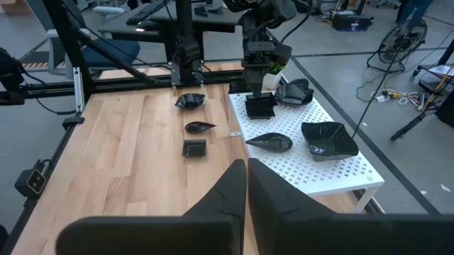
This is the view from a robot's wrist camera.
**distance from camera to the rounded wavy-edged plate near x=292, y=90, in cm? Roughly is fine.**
Somewhere near 57 cm.

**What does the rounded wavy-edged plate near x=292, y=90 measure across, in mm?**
Probably around 94 mm.

